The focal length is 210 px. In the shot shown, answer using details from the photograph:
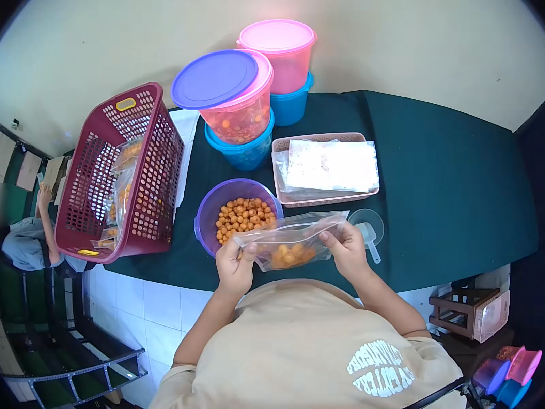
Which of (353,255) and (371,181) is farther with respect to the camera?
(371,181)

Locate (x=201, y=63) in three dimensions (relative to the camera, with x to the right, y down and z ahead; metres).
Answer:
(-0.176, -0.347, 0.408)

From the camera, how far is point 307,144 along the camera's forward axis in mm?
652

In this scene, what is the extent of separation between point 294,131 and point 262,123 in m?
0.313

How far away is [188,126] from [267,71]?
0.556 m

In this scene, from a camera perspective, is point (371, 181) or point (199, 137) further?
point (199, 137)

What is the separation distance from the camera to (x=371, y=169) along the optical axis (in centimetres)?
60.2

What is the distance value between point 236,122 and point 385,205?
0.519 metres

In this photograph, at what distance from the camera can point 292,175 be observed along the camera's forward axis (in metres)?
0.630

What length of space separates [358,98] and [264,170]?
0.511 meters

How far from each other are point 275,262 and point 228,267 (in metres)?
0.115

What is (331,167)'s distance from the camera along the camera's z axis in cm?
62.4

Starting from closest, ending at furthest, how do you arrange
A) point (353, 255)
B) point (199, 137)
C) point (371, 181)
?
point (353, 255) → point (371, 181) → point (199, 137)

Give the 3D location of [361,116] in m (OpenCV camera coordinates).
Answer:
(0.348, -0.348, 0.714)

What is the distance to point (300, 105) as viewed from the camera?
2.280ft

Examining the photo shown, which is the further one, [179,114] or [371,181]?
[179,114]

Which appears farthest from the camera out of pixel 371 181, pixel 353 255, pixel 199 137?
pixel 199 137

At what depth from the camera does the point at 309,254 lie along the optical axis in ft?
1.288

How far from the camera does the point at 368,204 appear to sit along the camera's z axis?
0.632 metres

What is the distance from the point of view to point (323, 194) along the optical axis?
64.9 cm

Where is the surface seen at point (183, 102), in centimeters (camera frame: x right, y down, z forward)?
(-19.1, -21.8, 38.1)

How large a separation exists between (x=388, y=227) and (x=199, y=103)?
0.637 m

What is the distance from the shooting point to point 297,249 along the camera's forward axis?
1.226 ft
